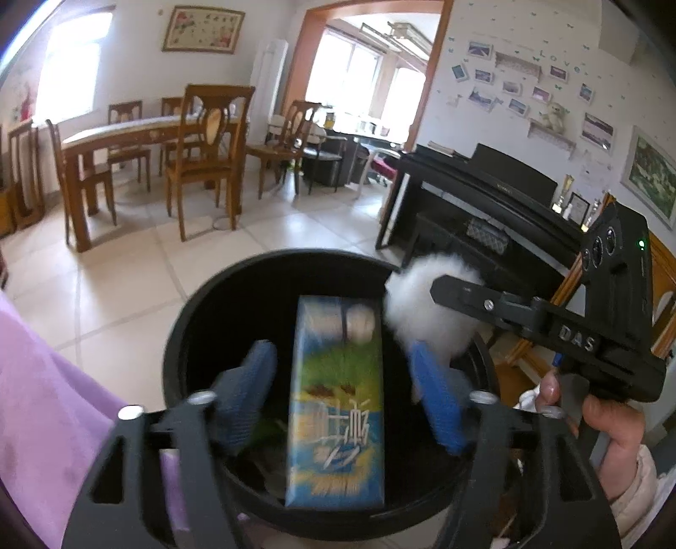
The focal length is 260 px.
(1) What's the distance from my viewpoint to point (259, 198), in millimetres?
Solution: 2257 mm
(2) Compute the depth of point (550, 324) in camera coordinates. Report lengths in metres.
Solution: 0.094 m
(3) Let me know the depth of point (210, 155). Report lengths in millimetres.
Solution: 1387 mm
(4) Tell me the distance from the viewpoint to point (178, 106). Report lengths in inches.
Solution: 82.0 in
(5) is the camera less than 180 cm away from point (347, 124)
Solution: no
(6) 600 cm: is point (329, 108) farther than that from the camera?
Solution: no
